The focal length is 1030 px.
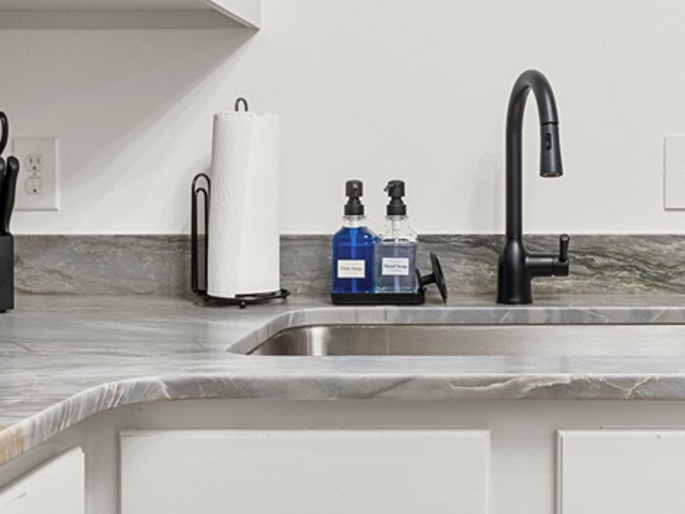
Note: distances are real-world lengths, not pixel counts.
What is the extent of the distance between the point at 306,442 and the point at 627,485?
348 millimetres

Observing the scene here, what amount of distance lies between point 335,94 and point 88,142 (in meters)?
0.43

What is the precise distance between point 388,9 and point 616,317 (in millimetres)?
661

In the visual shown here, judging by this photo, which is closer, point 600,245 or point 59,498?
point 59,498

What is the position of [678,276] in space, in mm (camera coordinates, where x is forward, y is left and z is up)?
(1709, -574, -35)

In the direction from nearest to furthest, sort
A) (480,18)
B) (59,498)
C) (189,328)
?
(59,498) < (189,328) < (480,18)

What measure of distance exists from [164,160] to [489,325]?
0.65m

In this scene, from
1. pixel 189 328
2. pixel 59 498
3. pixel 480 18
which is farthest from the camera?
pixel 480 18

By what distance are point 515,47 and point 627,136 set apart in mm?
248

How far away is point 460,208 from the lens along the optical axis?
70.2 inches

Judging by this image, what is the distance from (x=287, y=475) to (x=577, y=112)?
0.89m

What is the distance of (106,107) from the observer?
6.16ft

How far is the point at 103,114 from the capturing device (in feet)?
6.16

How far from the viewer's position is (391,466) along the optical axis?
1135mm

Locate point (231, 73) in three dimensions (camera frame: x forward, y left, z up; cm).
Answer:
(184, 19, 32)

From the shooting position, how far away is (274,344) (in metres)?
1.62

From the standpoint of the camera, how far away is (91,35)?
6.13 ft

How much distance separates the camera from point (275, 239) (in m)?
1.69

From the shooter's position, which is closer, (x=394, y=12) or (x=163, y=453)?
(x=163, y=453)

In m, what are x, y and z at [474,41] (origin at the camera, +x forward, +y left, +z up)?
(1.76, -0.23, 0.37)

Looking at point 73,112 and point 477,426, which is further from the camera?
point 73,112

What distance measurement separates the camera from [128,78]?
6.12 ft

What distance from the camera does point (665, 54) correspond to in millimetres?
1703
